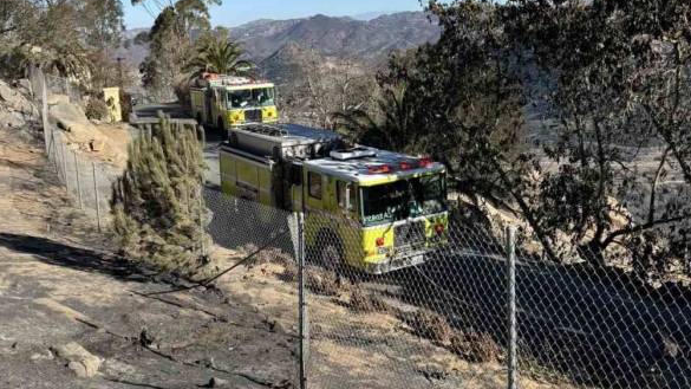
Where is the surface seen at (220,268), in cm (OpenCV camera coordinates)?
(-212, 126, 1232)

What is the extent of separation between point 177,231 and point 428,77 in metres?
9.39

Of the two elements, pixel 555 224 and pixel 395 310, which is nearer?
pixel 395 310

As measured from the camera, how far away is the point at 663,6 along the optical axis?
43.3ft

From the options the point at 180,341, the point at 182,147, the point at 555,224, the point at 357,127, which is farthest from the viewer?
the point at 357,127

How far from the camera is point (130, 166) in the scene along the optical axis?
1152 centimetres

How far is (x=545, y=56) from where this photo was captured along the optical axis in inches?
626

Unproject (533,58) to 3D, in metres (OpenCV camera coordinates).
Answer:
(4.22, -3.06, 16.46)

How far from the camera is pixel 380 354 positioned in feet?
29.3

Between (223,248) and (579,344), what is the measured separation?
7092mm

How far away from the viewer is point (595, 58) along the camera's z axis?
47.7ft

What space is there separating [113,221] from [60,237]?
2890mm

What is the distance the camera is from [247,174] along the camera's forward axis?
16.2 meters

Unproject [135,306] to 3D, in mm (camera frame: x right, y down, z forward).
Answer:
(-2806, 1497, 9674)

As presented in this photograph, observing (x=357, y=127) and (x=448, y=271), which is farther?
(x=357, y=127)

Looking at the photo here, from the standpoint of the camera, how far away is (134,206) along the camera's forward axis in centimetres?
1148

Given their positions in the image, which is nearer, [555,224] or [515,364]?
[515,364]

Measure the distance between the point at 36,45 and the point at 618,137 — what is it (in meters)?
28.6

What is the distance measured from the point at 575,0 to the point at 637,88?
8.25 ft

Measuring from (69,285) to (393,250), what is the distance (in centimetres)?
540

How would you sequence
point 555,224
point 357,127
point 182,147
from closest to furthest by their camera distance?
point 182,147 → point 555,224 → point 357,127

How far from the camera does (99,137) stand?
90.5 feet

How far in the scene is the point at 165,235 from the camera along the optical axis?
450 inches
